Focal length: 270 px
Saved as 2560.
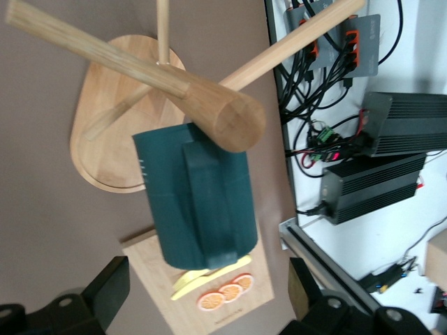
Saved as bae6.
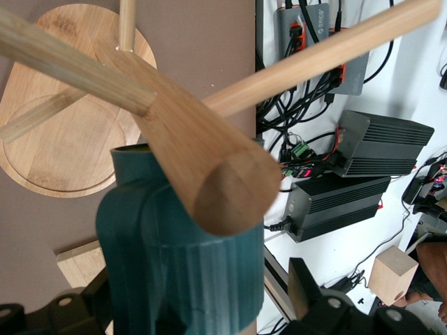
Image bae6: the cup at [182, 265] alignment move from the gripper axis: 0.4 centimeters left, 3.7 centimeters up
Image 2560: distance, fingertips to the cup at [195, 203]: 5.6 centimeters
